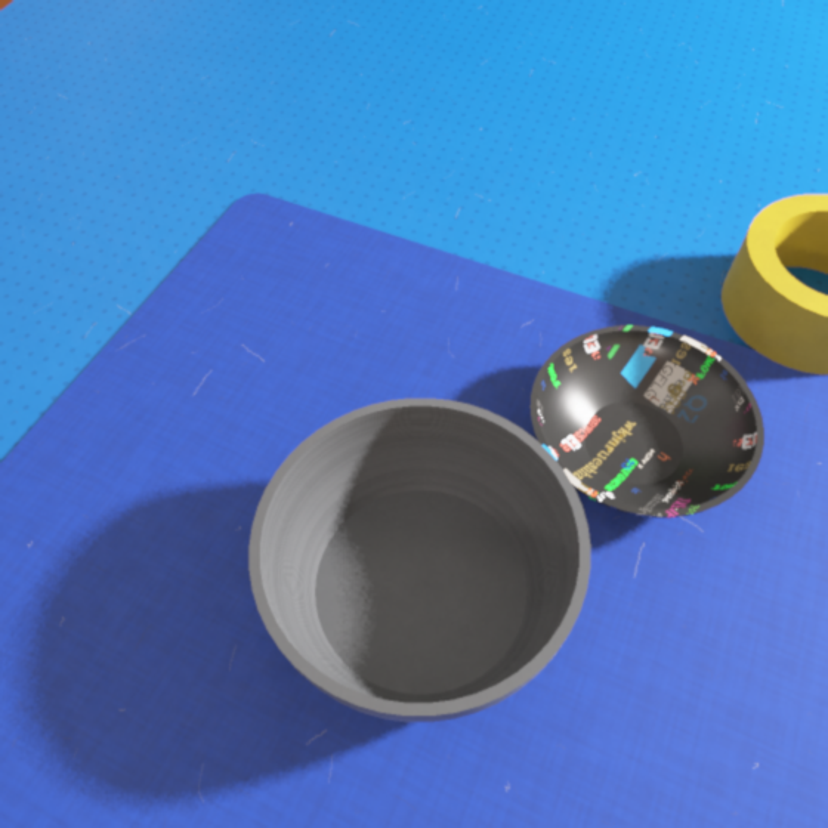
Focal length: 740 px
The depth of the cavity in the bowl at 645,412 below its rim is 3.0 centimeters.
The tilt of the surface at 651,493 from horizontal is 35 degrees.
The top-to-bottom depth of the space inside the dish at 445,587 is 5.7 centimeters.
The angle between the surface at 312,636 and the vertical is 27 degrees.
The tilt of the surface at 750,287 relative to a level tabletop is 90 degrees.
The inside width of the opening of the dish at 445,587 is 14.0 centimeters.
